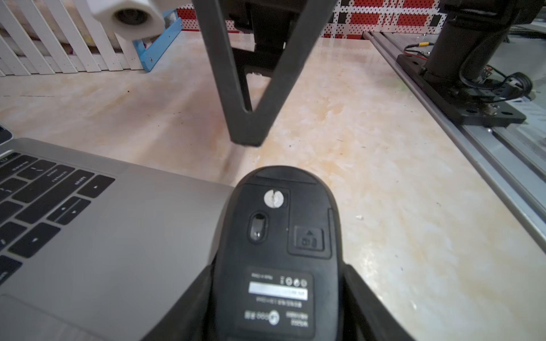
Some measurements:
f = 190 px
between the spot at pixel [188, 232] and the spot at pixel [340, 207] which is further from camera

the spot at pixel [340, 207]

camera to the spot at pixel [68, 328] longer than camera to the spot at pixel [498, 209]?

no

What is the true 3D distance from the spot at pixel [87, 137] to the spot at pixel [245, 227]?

7.7 in

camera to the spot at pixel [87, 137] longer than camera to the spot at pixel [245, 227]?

yes

